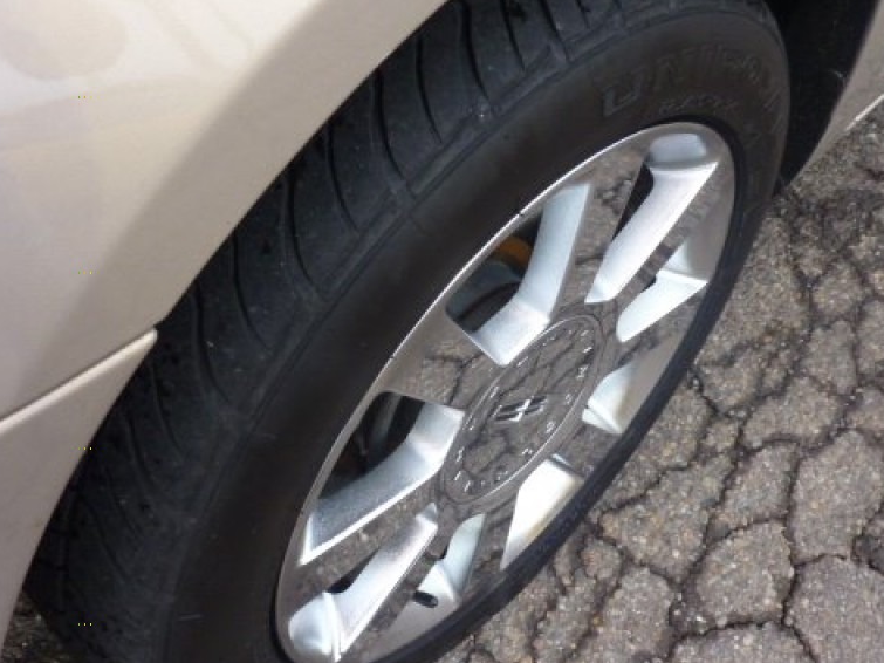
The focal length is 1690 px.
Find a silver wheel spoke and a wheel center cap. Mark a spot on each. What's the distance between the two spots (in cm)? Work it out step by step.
Silver wheel spoke: pixel (372, 505), depth ≈ 119.8 cm
Wheel center cap: pixel (525, 411), depth ≈ 127.6 cm
Gap across the image ≈ 12.8 cm
Depth gap = 127.6 - 119.8 = 7.8 cm
Straight-line distance = √(gap across the image² + depth gap²) = √(12.8² + 7.8²) = 15.0 cm
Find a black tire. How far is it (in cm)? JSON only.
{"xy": [358, 294], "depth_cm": 102.3}
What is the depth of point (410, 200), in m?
1.024
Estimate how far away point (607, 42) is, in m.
1.082
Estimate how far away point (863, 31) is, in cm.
137.3
